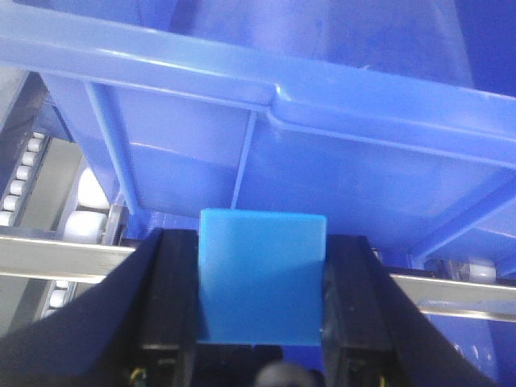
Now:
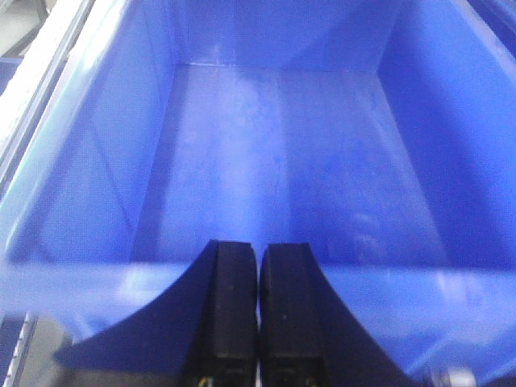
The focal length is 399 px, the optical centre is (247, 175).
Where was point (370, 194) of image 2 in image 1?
[416, 76]
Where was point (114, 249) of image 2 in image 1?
hidden
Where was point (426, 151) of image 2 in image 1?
[490, 35]
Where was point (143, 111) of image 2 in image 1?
out of view
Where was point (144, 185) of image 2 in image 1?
[166, 22]
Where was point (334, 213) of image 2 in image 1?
hidden
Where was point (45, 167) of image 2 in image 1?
out of view
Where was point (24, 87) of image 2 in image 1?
out of view
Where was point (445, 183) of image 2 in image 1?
[508, 70]
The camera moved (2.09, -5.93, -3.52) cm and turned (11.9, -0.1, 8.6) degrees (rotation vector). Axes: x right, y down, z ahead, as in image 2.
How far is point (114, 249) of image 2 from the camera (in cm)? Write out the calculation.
In image 1: hidden, so can't triangulate
Depth by eye ≈ 33.3 cm
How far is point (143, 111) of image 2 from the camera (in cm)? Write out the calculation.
In image 1: out of view, so can't triangulate
Depth by eye ≈ 42.0 cm
